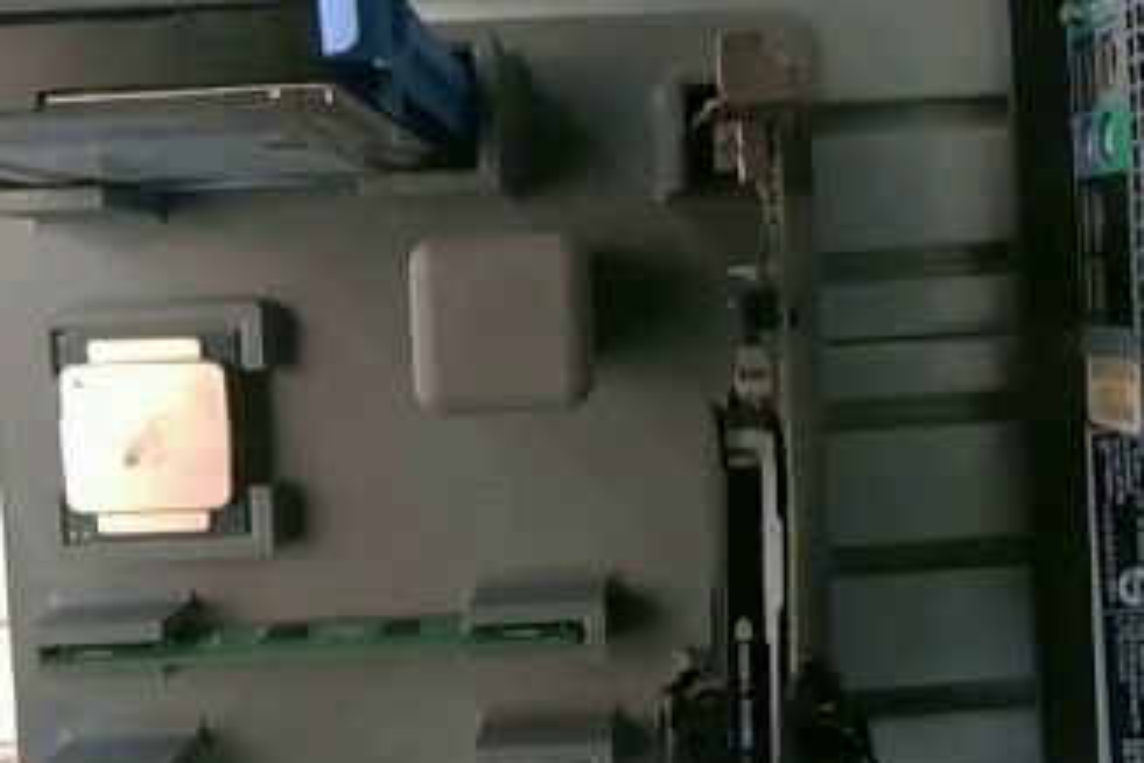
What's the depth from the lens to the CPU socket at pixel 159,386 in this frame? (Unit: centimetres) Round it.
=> 34 cm
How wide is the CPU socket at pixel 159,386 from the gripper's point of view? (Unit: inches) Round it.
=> 2 in
